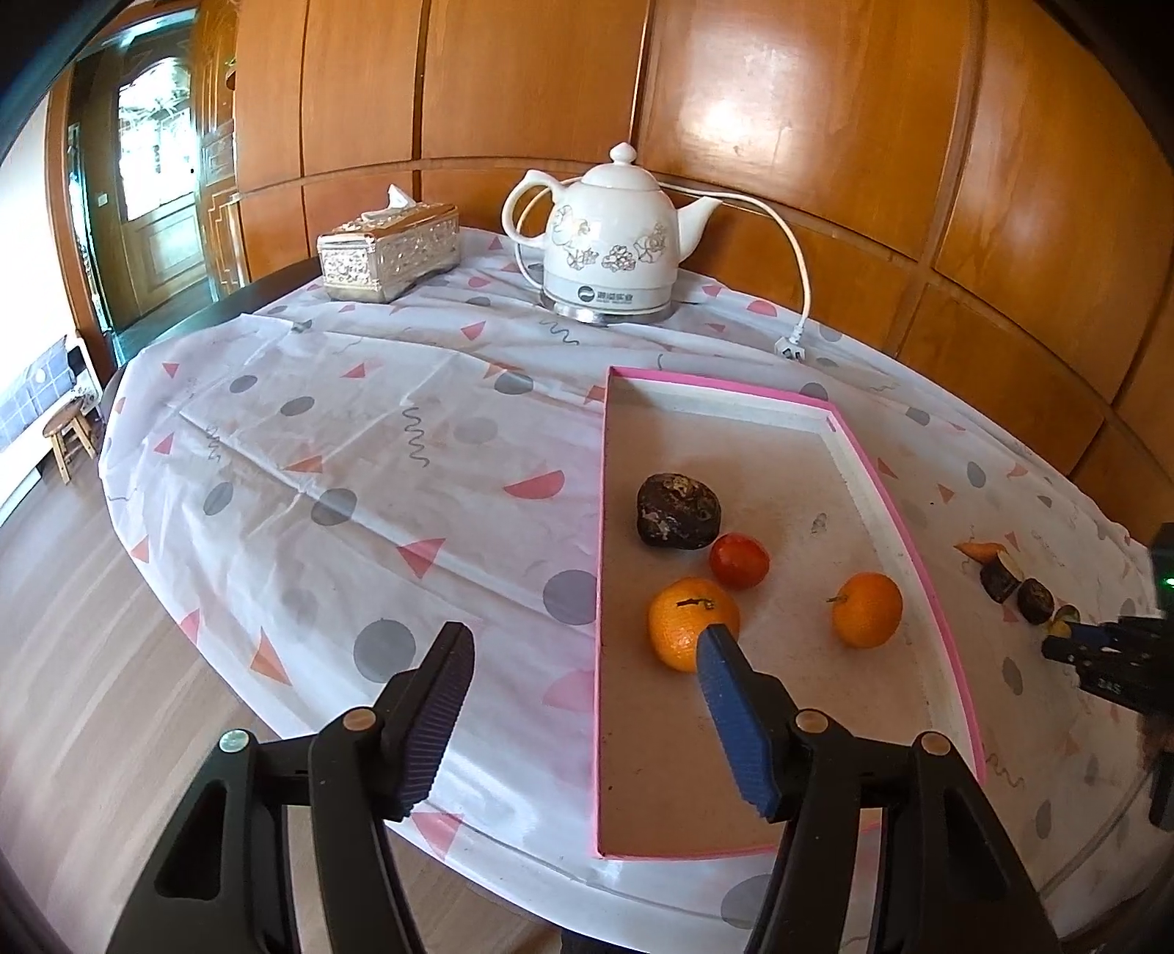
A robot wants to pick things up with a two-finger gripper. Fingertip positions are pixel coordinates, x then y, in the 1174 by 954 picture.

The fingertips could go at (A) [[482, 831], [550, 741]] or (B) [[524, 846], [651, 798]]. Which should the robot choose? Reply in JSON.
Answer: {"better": "B", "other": "misses"}

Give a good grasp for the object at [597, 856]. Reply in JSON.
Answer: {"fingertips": [[550, 761], [630, 729]]}

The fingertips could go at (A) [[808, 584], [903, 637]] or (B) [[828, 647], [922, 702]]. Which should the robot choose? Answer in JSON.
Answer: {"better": "A", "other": "slips"}

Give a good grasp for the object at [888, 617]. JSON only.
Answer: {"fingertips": [[817, 585], [889, 665]]}

